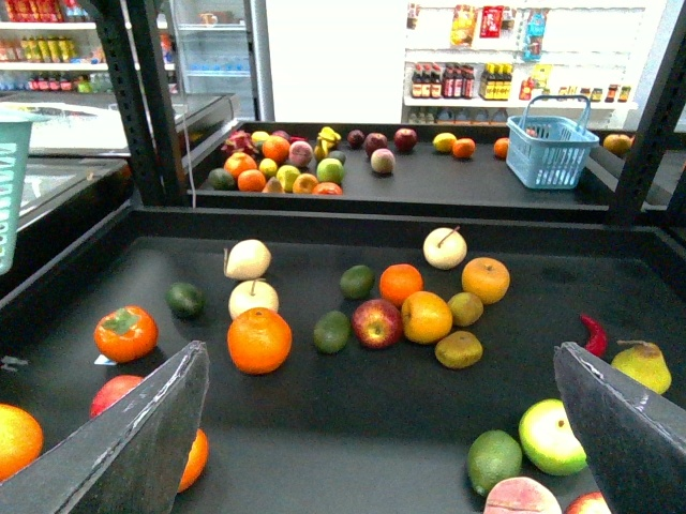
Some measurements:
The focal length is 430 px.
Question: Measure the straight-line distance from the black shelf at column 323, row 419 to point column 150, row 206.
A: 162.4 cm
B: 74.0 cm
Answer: B: 74.0 cm

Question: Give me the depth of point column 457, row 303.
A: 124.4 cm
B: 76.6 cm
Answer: B: 76.6 cm

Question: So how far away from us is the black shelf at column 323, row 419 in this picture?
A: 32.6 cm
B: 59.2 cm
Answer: B: 59.2 cm

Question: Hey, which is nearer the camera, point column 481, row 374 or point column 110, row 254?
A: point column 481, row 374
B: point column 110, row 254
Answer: A: point column 481, row 374

